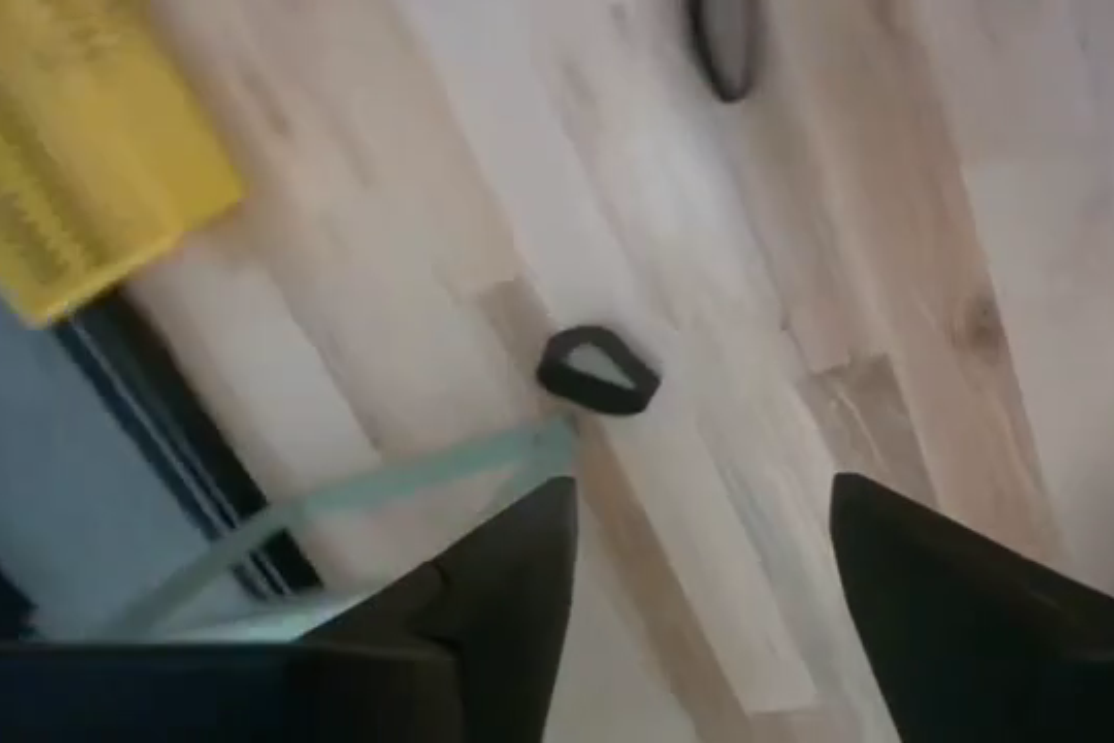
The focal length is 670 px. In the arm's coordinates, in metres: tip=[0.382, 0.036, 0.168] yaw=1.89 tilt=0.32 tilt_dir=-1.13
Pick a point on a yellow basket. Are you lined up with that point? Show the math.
Yellow basket: at (112, 174)
Going straight down, the gripper lands at: (817, 264)
Offset right in the picture ≈ -0.343 m
Offset up in the picture ≈ 0.031 m
Picture right, in the arm's axes = (cos(yaw), sin(yaw)) = (cos(1.89), sin(1.89)) = (-0.314, 0.949)
Picture up, in the arm's axes = (-sin(yaw), cos(yaw)) = (-0.949, -0.314)
Move = offset right × picture right + offset up × picture up = -0.343 × (-0.314, 0.949) + 0.031 × (-0.949, -0.314) = (0.078, -0.335) m
New position = tip + move = (0.382, 0.036) + (0.078, -0.335) = (0.460, -0.299) m
Distance to move = √(0.078² + (-0.335)²) = 0.344 m
Lined up (within 0.02 m)? 0.344 ≥ 0.02, so no
